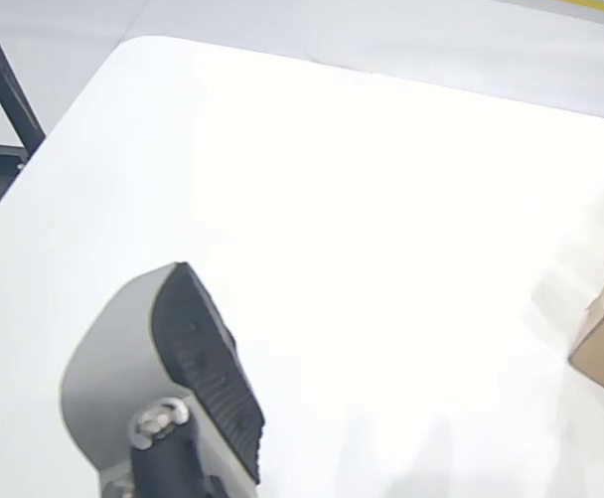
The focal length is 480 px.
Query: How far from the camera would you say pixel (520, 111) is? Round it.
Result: roughly 40 centimeters
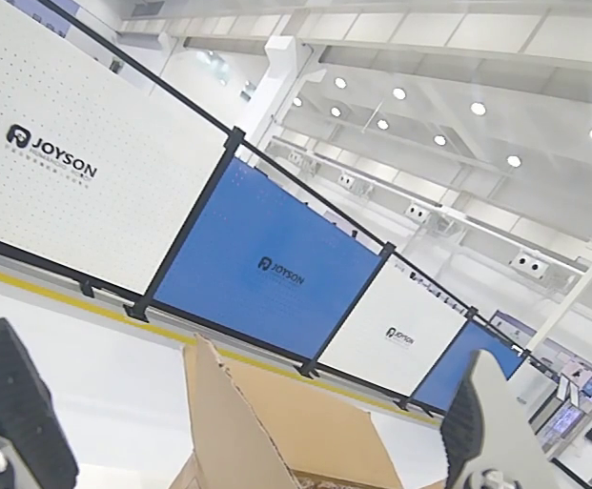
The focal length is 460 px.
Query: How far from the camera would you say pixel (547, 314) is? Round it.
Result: roughly 809 centimeters
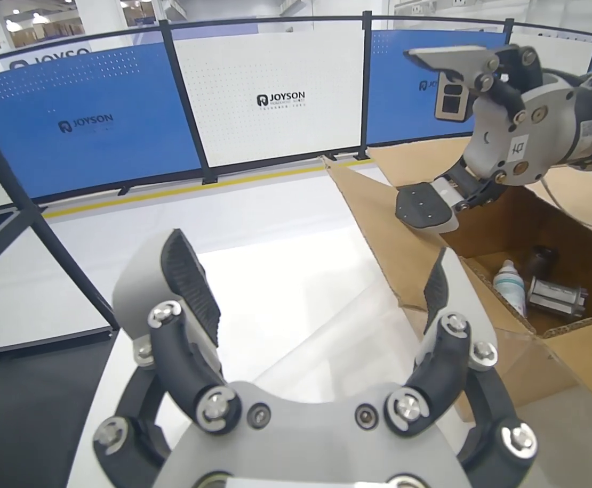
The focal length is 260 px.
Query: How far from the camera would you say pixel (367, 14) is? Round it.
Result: roughly 184 centimeters
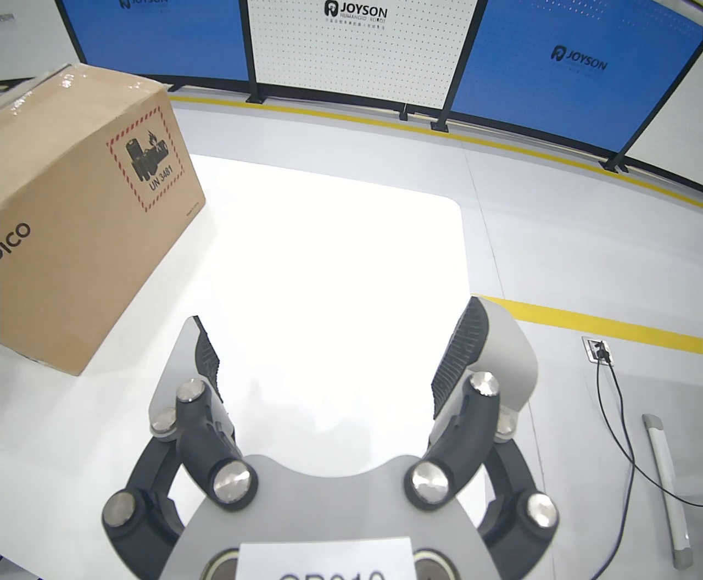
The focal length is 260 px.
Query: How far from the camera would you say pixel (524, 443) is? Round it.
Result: roughly 89 centimeters
